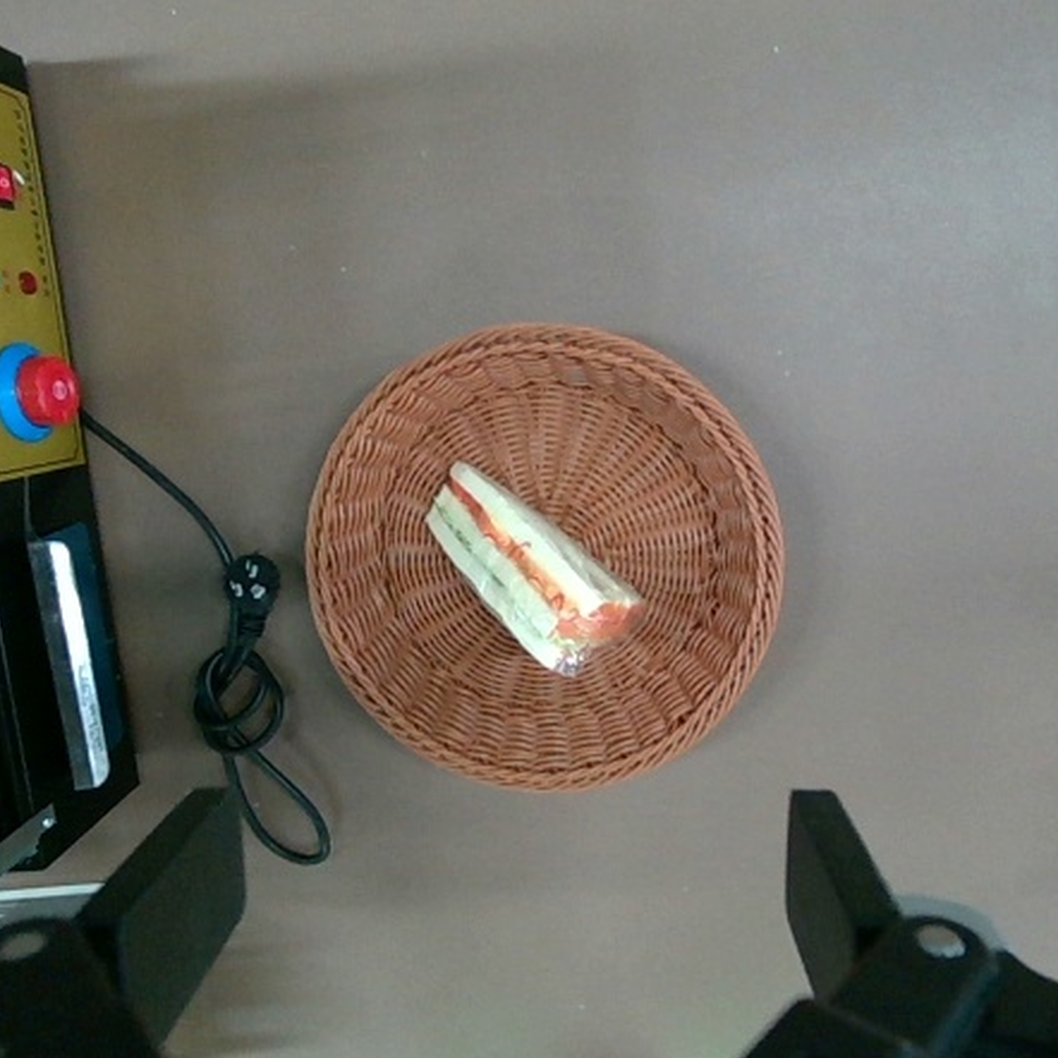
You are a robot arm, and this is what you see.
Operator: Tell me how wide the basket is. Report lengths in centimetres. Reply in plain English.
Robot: 28.9 cm or so.
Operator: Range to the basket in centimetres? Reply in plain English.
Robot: Maybe 58.9 cm.
